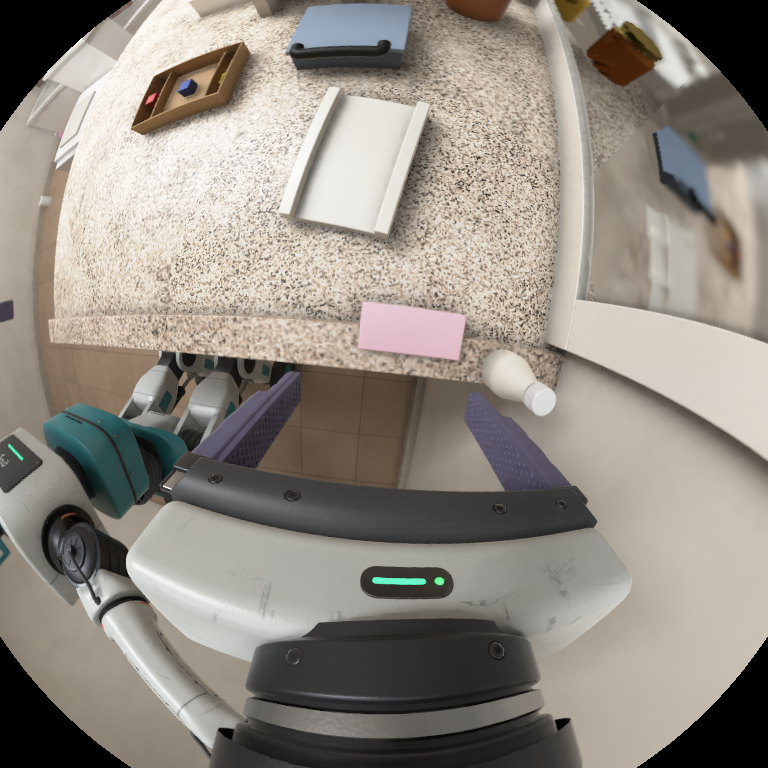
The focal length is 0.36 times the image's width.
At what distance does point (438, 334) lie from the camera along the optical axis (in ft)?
0.927

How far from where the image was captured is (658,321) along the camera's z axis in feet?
0.442

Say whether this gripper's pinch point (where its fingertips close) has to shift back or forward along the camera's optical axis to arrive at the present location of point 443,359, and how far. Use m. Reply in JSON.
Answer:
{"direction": "forward", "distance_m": 0.092}

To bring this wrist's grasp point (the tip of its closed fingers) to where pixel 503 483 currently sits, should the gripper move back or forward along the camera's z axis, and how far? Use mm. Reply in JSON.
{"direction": "back", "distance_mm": 75}

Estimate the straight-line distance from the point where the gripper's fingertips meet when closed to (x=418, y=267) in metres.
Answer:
0.163

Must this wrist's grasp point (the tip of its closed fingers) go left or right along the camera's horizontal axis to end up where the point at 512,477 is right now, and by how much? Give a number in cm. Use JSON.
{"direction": "right", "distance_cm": 6.4}

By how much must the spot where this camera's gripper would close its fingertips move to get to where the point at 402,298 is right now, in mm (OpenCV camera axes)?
(20, -105, 89)

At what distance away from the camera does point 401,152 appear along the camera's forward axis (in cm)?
21.6

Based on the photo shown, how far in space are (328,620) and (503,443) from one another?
0.428ft

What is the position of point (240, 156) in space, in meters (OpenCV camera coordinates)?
(-0.179, -0.285, 0.230)

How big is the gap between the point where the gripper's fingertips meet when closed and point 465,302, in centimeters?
16.5

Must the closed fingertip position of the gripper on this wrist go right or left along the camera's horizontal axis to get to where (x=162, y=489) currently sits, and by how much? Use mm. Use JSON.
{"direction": "left", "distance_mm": 75}

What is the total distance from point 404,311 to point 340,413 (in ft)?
3.611

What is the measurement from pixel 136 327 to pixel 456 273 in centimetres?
43.6

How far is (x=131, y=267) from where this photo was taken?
10.47 inches

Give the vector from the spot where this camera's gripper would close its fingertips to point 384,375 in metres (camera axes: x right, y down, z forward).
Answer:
(0.002, -0.049, 1.060)

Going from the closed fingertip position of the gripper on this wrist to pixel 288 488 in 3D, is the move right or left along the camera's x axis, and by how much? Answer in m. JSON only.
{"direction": "left", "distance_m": 0.027}

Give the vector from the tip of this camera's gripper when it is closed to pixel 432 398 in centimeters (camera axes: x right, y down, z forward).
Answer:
(18.4, 4.6, 83.4)

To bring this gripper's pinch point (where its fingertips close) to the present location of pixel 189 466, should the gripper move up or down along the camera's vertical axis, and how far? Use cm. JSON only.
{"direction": "down", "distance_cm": 2.0}

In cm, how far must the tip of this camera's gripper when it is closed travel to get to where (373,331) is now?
9.8
